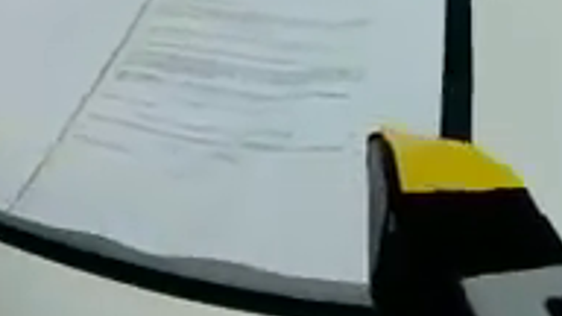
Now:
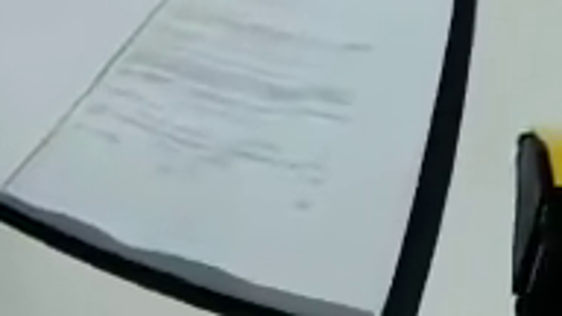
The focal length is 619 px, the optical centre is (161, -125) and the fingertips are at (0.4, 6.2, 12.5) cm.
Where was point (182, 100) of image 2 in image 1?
[183, 98]
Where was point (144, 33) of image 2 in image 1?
[135, 35]
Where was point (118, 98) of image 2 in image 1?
[116, 103]
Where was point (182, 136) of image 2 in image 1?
[188, 133]
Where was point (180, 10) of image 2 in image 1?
[167, 7]
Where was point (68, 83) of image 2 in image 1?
[64, 96]
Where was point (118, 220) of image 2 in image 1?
[133, 229]
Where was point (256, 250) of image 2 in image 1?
[279, 240]
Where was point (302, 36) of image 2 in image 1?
[297, 19]
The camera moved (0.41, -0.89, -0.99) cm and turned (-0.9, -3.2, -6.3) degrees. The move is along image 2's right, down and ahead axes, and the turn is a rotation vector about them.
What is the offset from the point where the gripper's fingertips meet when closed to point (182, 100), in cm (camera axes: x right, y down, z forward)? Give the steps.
Match in image 1: (183, 98)
Lens distortion: too large to triangulate
Depth by eye ≈ 31.7 cm
Right of the camera ≈ 1.1 cm
Down from the camera ≈ 12.1 cm
From the fingertips = (right, down, depth) - fingertips = (1.1, 12.1, 31.7) - (0.4, 6.2, 12.5) = (0.7, 5.9, 19.2) cm
Between the fingers? no
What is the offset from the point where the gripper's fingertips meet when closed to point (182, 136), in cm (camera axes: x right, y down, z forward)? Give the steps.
Match in image 1: (188, 133)
Lens distortion: too large to triangulate
Depth by eye ≈ 29.3 cm
Right of the camera ≈ 1.1 cm
Down from the camera ≈ 13.2 cm
From the fingertips = (right, down, depth) - fingertips = (1.1, 13.2, 29.3) - (0.4, 6.2, 12.5) = (0.7, 7.0, 16.8) cm
Between the fingers? no
